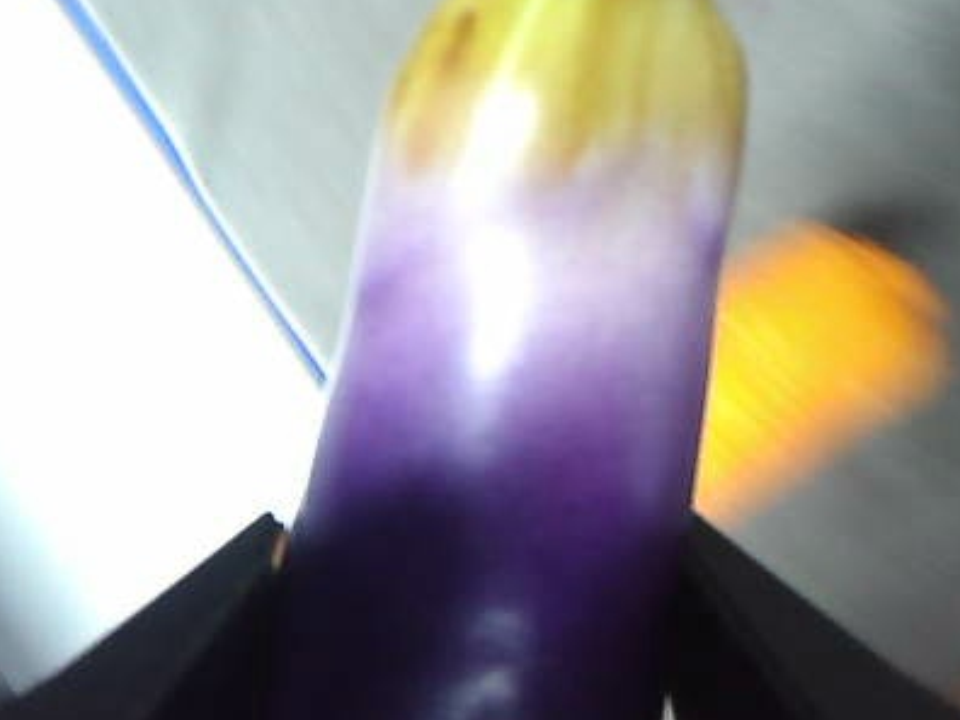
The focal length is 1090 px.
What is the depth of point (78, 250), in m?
0.31
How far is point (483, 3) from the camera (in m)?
0.11
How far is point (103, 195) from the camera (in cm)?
30.4
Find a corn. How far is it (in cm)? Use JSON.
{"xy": [820, 357], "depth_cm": 23.6}
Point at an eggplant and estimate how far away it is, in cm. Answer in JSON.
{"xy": [520, 430], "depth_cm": 9.2}
